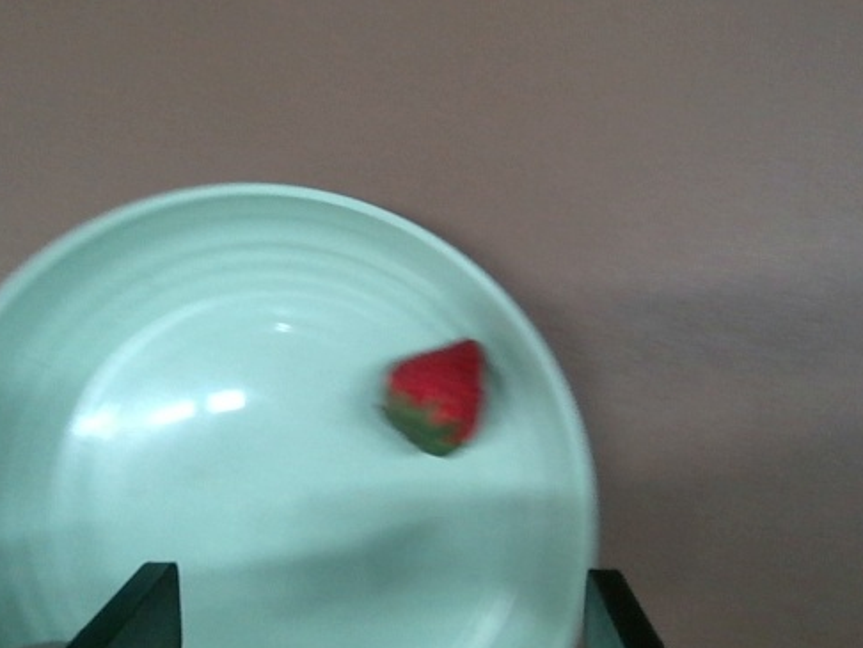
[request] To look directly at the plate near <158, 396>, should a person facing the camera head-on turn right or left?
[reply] Right
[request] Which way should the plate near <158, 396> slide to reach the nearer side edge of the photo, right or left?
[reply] Left
